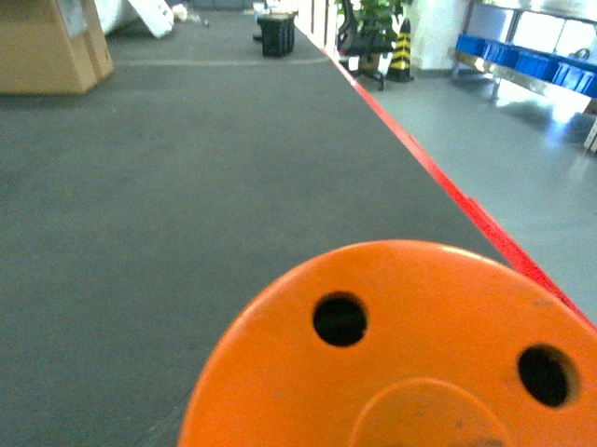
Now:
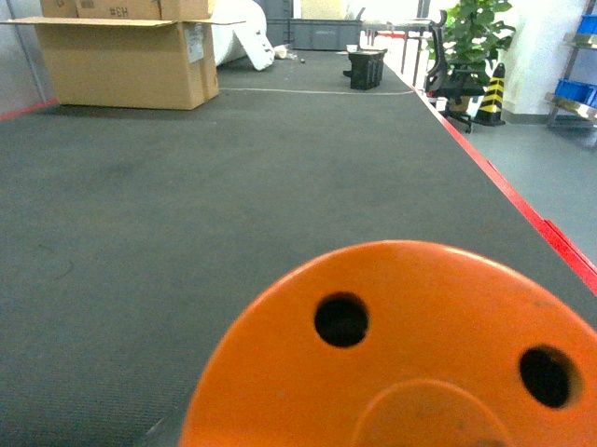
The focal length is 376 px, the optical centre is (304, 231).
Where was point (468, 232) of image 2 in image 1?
[402, 221]
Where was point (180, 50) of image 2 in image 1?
[55, 20]
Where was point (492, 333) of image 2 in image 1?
moved
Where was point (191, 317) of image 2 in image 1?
[120, 374]
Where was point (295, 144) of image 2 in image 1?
[211, 131]
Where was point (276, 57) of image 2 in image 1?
[176, 20]
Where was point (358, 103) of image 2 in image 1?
[273, 75]
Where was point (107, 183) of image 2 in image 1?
out of view
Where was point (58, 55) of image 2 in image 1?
out of view
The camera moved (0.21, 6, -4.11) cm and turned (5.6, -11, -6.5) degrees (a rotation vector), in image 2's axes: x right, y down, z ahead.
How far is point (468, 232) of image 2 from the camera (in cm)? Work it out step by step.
In image 1: (402, 221)
Lens distortion: small
Corrected for the turn = (402, 221) rotated by (-5.6, 11, 6.5) degrees = (483, 275)
Disparity in y = 275 - 232 = 43 px
Pixels from centre = 275 - 231 = 44 px
Depth = (focal length * move down - pixels from centre * move ahead) / disparity = (376 * 6 - 44 * (-4.11)) / 43 = (2256 - (-180.84)) / 43 = 2436.84 / 43 = 56.7 cm
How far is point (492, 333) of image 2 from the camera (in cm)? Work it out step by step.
In image 1: it moved, so can't triangulate
Estimated depth ~ 7.5 cm
